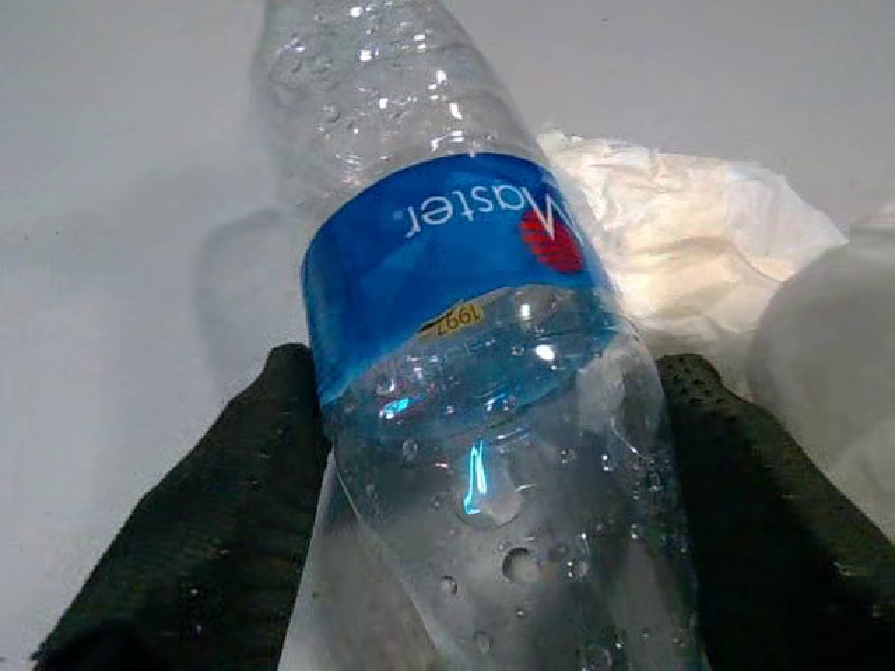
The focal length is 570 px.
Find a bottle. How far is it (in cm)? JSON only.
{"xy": [490, 387], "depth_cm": 7.7}
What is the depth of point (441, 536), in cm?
7.4
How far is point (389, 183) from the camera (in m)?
0.087
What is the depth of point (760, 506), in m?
0.067
